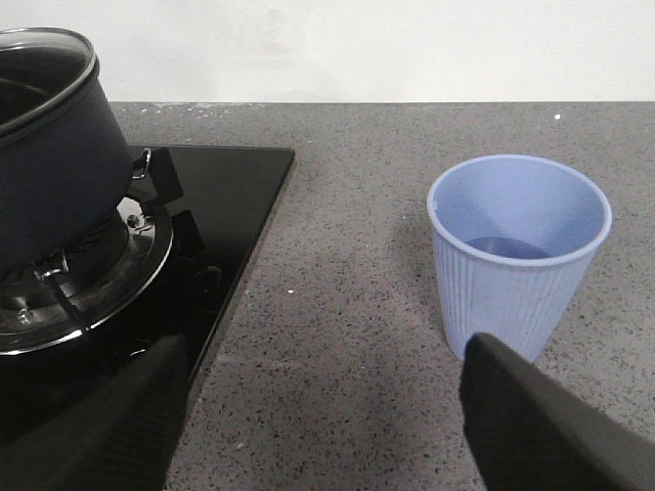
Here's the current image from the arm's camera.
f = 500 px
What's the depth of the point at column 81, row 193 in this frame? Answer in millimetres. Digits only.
303
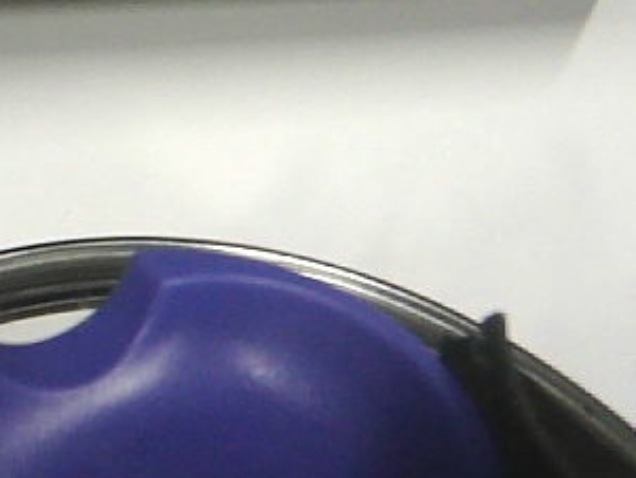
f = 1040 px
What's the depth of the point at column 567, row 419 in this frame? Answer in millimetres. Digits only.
107
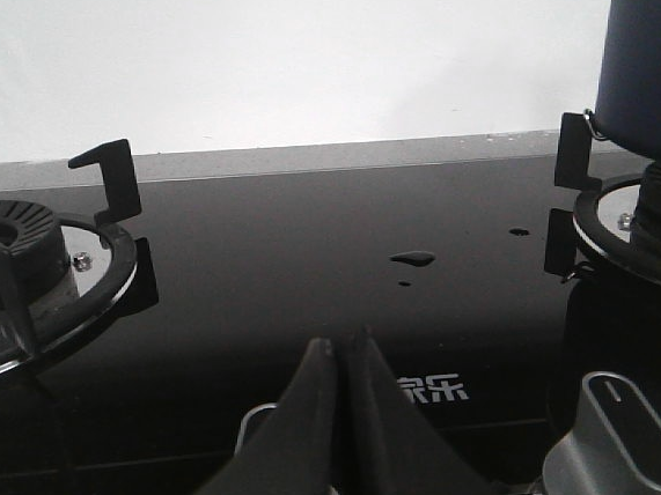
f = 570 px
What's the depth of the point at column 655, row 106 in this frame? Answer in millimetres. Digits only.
268
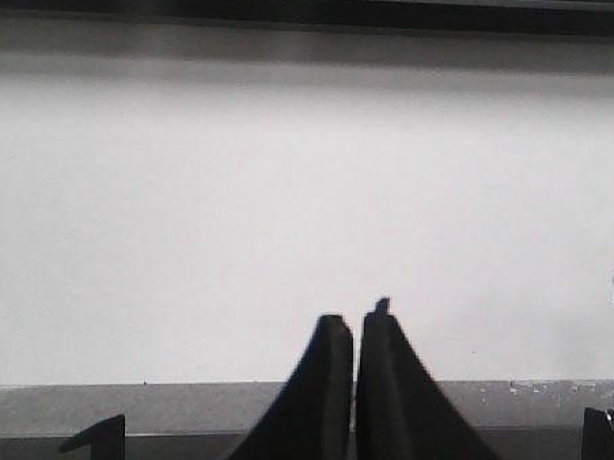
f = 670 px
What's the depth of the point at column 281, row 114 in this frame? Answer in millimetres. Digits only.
554
